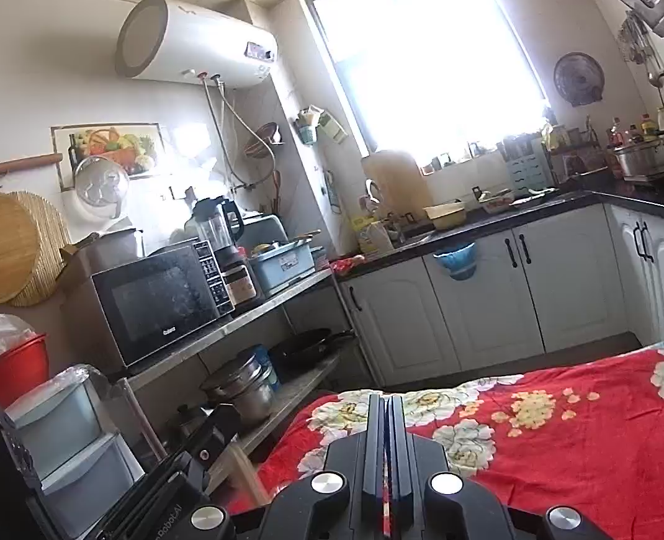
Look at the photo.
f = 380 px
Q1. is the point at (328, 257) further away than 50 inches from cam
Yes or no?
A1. yes

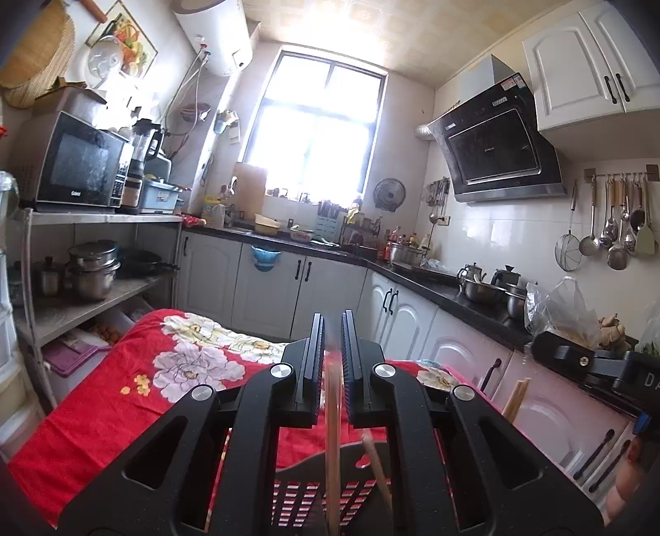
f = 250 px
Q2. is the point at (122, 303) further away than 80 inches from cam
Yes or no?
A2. no

